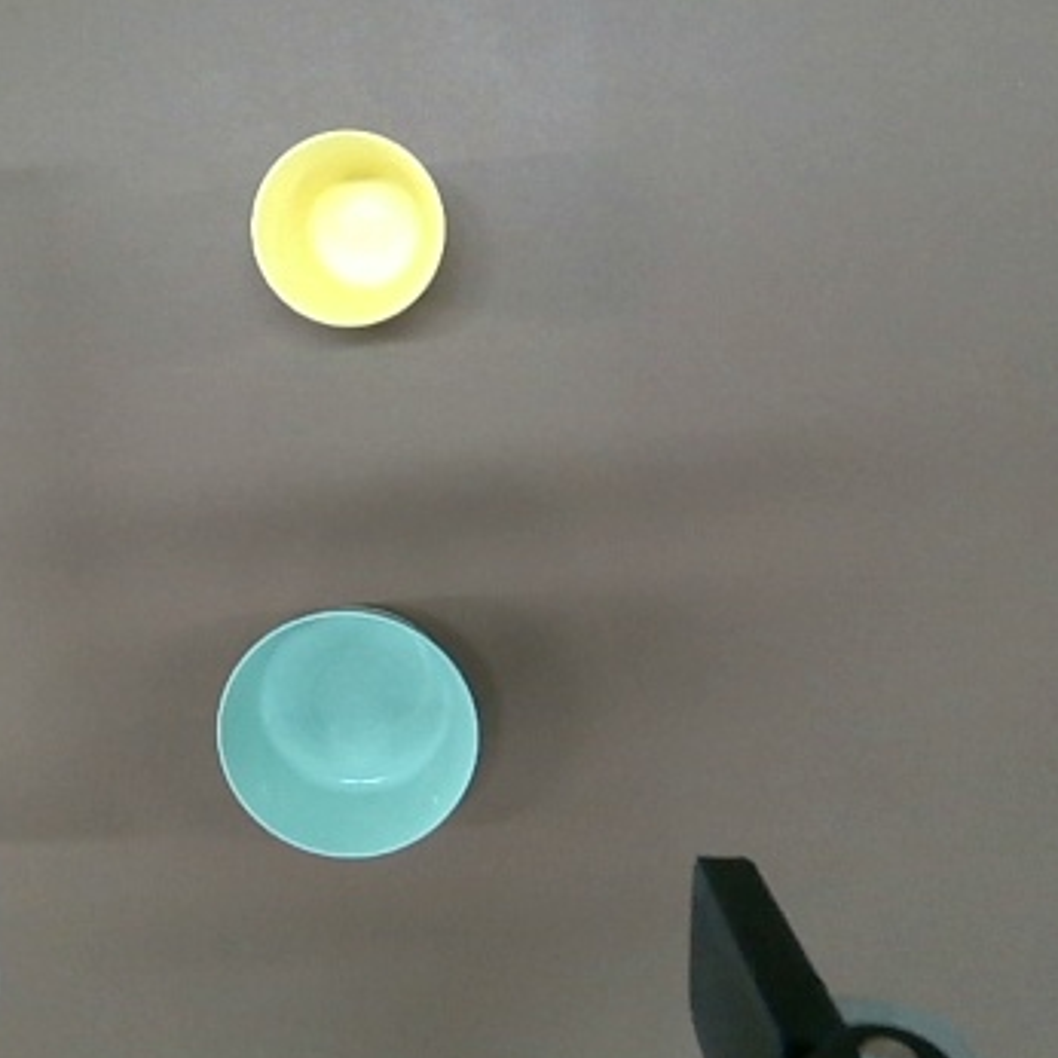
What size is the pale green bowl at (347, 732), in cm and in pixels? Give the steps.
Actual span ~ 12.4 cm
Opposite edges: (258, 643), (440, 825)
Apparent span = sqrt((440 - 258)**2 + (825 - 643)**2) = 257 px
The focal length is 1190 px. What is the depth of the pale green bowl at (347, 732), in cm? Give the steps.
Depth = focal length * actual span / apparent span = 1190 * 12.4 / 257 = 57.4 cm
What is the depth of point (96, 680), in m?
0.595
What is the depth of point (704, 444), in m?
0.562
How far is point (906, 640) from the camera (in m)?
0.577
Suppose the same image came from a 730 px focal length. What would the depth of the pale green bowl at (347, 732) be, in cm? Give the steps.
Depth = focal length * actual span / apparent span = 730 * 12.4 / 257 = 35.2 cm
